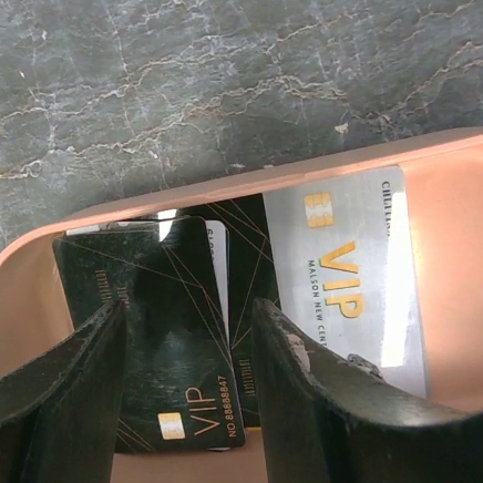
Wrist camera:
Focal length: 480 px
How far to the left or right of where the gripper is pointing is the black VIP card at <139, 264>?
Left: 1.6 centimeters
